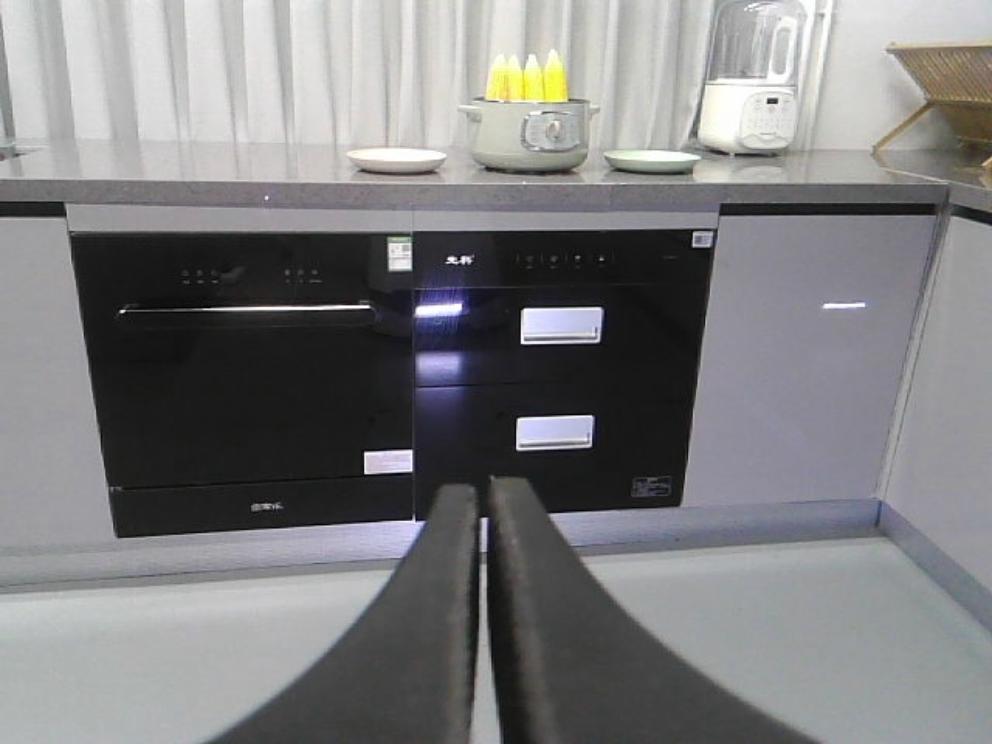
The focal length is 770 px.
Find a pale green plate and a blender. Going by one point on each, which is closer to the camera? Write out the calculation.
Pale green plate: pixel (653, 160), depth ≈ 152.4 cm
Blender: pixel (752, 76), depth ≈ 189.9 cm
Depths: 152.4 < 189.9
Closer: pale green plate
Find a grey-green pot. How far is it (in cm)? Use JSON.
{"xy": [526, 140], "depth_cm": 145.7}
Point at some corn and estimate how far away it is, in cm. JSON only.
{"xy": [516, 76], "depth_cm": 159.3}
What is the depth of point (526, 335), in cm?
151.2
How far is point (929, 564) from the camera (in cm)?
163.2
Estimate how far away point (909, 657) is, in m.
1.41
